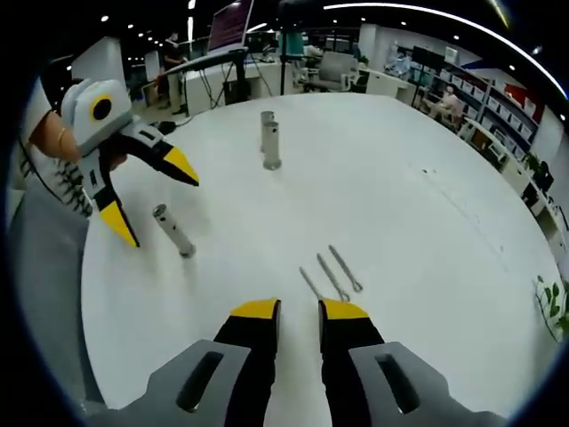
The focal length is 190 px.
Operator: I want to know how far the cotter pins at (330, 274) is from the camera.
Robot: 16.0 cm
Operator: What's the camera's distance to the spot at pixel (292, 332)?
Robot: 12.7 cm
Operator: Between the spot at pixel (301, 76) and the cotter pins at (330, 274), how far is it?
Robot: 288.3 cm
Operator: Say how far the spot at pixel (298, 134) is from the spot at pixel (253, 69).
Robot: 182.9 cm
Operator: Please tell me the depth of the spot at pixel (285, 149) as seen from the camera.
Robot: 29.1 cm
Operator: how far between the spot at pixel (328, 304) and the spot at pixel (292, 332)
Robot: 5.0 cm
